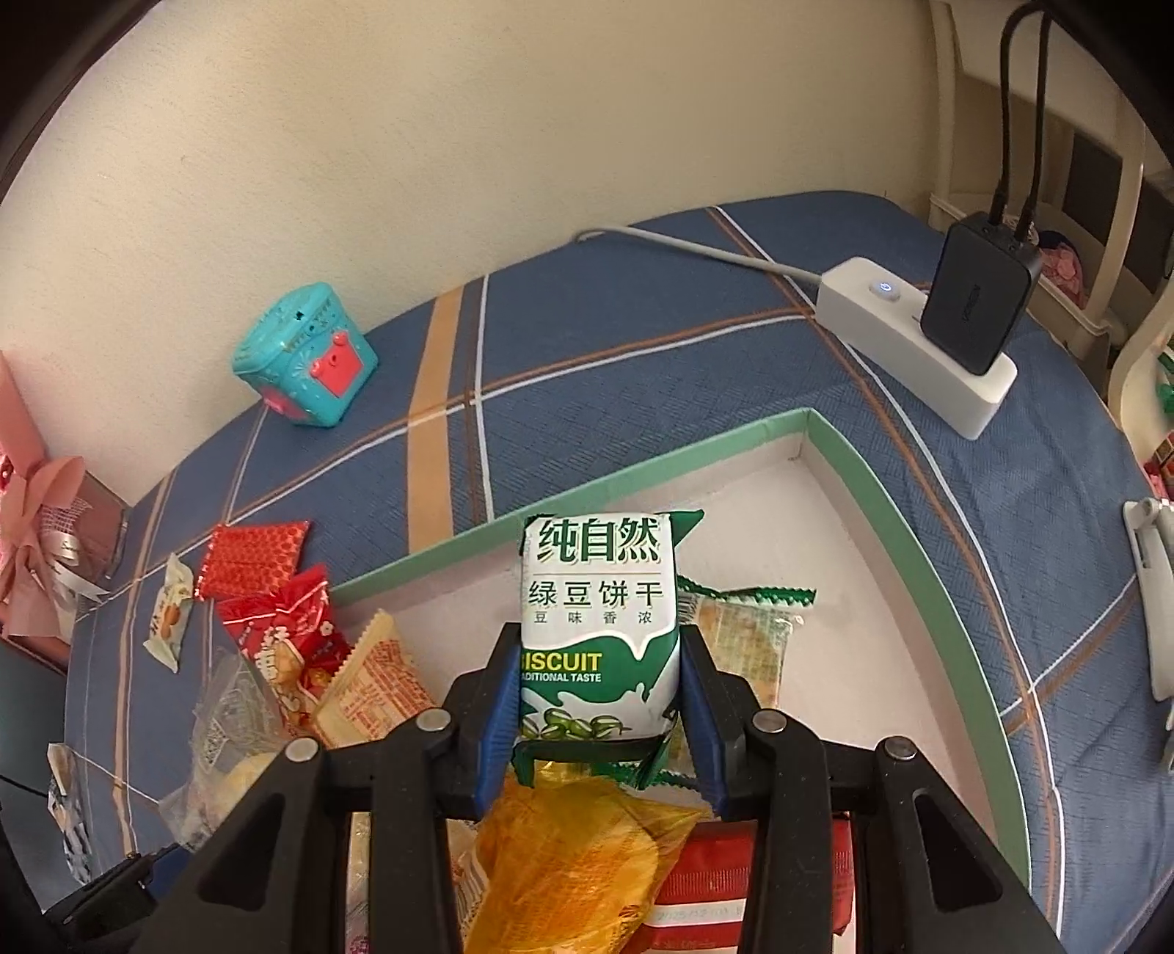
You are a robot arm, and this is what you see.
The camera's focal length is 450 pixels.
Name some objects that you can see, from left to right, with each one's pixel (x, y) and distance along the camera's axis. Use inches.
red snack packet: [241, 561], 8.9 in
red snack packet: [290, 635], 5.9 in
turquoise container: [305, 357], 9.4 in
orange cream snack packet: [376, 688], 5.2 in
yellow snack packet: [576, 866], 3.4 in
clear plastic snack packet: [746, 634], 5.2 in
white power strip: [877, 312], 6.9 in

